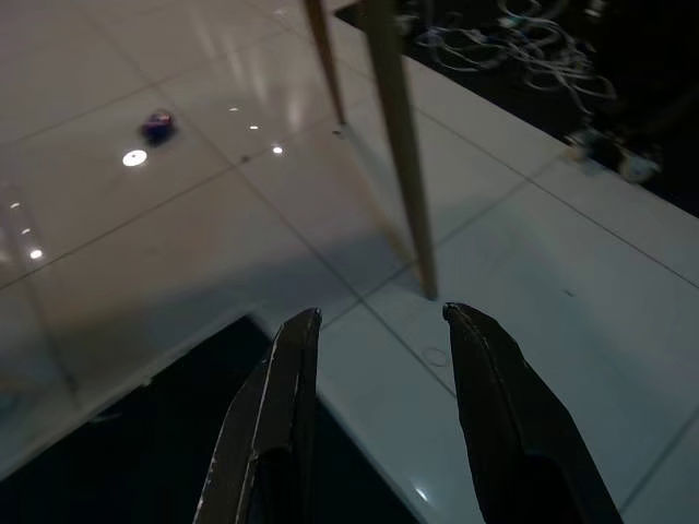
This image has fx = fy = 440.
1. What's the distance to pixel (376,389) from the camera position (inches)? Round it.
Depth: 33 inches.
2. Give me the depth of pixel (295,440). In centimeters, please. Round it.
Maybe 7 centimeters.
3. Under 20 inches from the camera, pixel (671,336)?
nope
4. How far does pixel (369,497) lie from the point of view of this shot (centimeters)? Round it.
About 75 centimeters.
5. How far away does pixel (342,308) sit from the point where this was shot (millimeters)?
Close to 954 millimeters.
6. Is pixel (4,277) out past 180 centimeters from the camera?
nope
